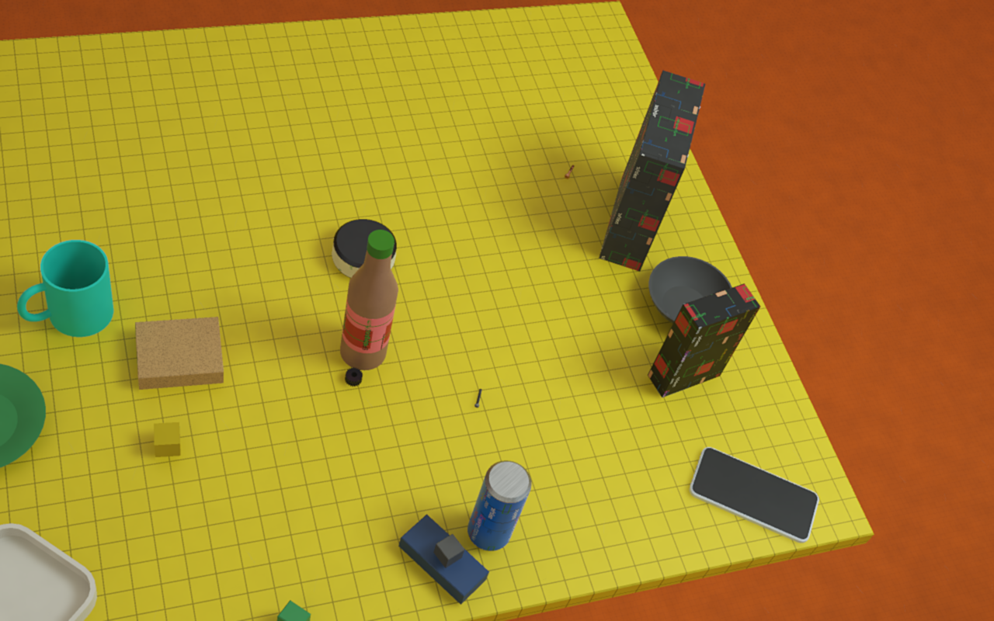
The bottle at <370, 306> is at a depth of 5.0 feet.
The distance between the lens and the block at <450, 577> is 4.8 feet.
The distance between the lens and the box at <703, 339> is 5.2 feet.
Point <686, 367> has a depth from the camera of 5.4 feet.
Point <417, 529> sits 4.9 feet from the camera.
